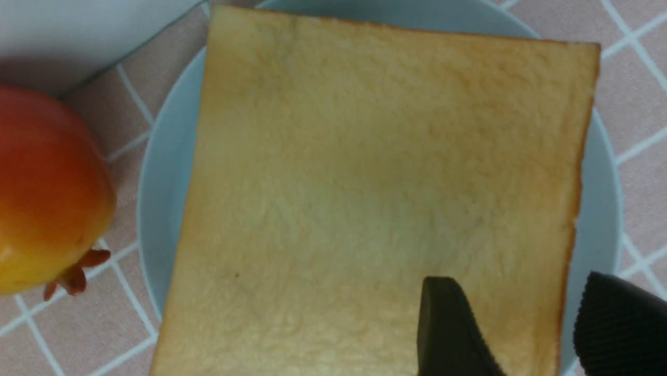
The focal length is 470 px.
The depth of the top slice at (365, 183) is 16.7 cm.
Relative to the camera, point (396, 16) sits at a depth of 22.6 cm.
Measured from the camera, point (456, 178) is 16.3 cm away.
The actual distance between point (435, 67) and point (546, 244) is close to 7.1 cm.
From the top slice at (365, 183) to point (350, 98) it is 3.1 cm.
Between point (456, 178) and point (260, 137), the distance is 7.1 cm.
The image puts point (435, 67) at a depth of 16.8 cm.
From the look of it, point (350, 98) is 17.0 cm from the camera.
